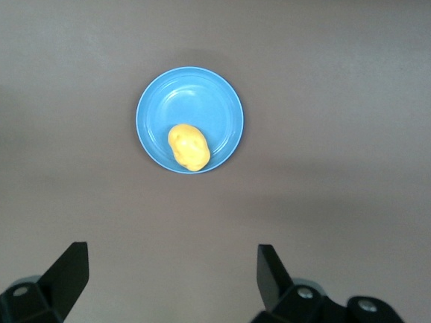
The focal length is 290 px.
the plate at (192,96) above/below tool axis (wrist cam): 4.2 inches up
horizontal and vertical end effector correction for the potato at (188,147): 0.2 inches right / 0.6 inches up
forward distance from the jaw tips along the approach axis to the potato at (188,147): 14.3 inches
